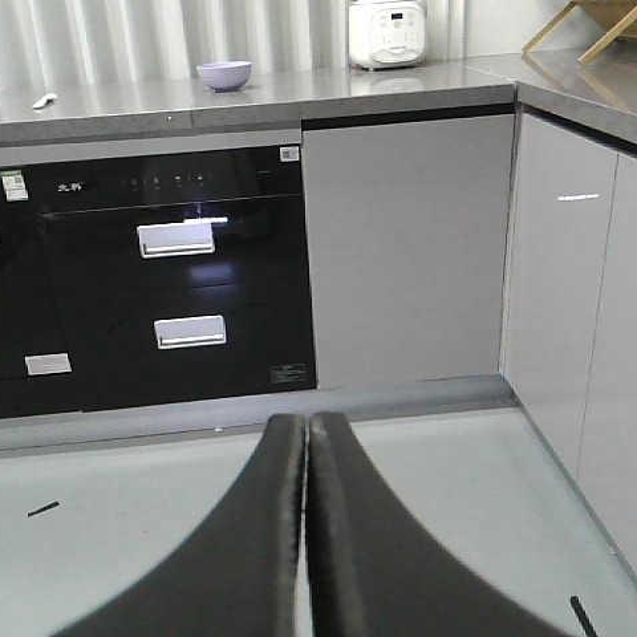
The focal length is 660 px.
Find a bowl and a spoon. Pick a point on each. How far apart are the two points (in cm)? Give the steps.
Bowl: at (226, 74), depth ≈ 153.1 cm
Spoon: at (45, 100), depth ≈ 156.5 cm
Offset across the image ≈ 43.1 cm
Depth offset = 156.5 - 153.1 = 3.4 cm
Total distance = sqrt(offset across the image^2 + depth offset^2) = sqrt(43.1^2 + 3.4^2) = 43.2 cm
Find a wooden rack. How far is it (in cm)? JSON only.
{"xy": [619, 27], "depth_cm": 146.6}
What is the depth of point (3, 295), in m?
1.495
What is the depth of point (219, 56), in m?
1.906
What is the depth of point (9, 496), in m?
1.533
